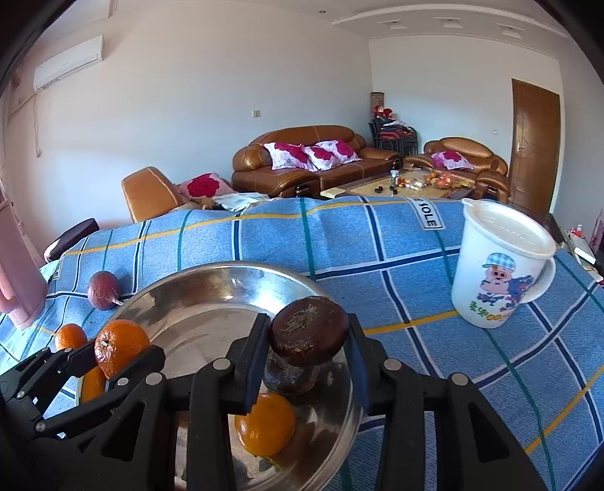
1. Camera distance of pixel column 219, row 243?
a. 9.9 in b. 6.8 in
a
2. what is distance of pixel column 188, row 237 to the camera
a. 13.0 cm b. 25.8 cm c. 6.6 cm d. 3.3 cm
b
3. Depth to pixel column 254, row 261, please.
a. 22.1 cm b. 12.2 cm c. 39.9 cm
a
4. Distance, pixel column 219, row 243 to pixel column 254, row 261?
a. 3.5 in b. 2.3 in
b
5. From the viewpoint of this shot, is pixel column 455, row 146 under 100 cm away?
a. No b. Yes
a
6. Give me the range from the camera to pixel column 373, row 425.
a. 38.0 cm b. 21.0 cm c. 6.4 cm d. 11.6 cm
d
